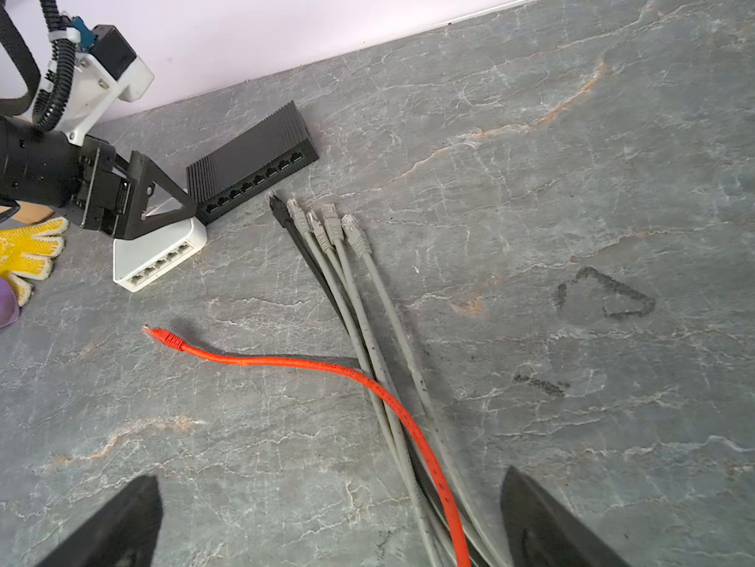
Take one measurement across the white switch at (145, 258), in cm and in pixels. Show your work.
Actual size ≈ 10.6 cm
Opposite edges: (112, 269), (207, 241)
Size in the image = √((207 − 112)² + (269 − 241)²) = 99 px
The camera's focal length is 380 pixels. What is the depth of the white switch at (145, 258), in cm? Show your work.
Distance = focal length × actual size ÷ size in the image = 380 × 10.6 ÷ 99 = 40.7 cm
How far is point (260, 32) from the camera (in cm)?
47.2
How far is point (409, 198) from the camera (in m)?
0.315
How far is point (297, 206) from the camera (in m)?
0.350
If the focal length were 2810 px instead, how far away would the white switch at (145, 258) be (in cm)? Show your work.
Distance = focal length × actual size ÷ size in the image = 2810 × 10.6 ÷ 99 = 300.9 cm
